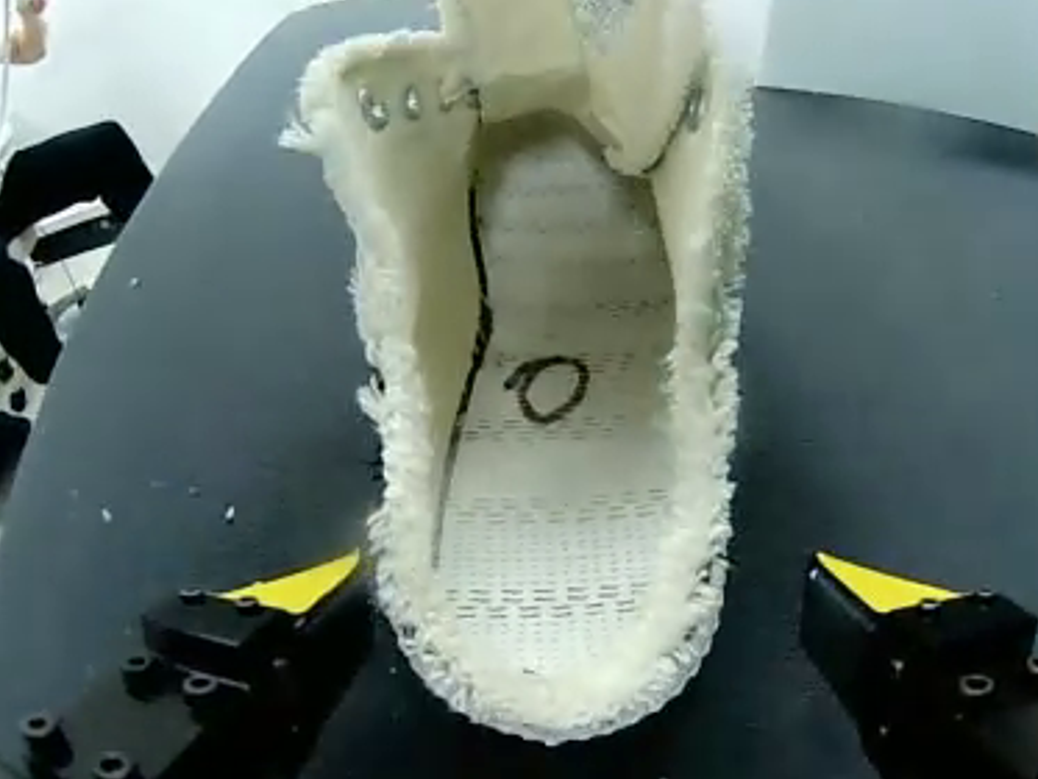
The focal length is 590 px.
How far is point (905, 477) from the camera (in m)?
0.16
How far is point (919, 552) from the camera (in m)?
0.14
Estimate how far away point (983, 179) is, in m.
0.30
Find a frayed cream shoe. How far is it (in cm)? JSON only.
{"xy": [549, 257], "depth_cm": 20.5}
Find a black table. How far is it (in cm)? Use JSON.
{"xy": [950, 338], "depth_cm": 20.1}
